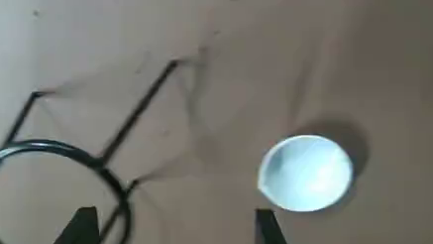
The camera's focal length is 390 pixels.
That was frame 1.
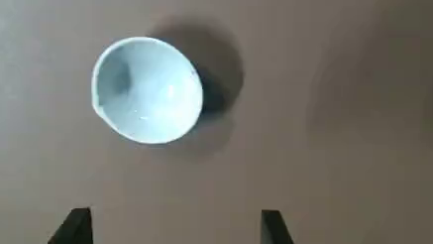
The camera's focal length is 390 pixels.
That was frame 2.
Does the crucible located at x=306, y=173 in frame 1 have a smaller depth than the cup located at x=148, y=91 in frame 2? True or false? false
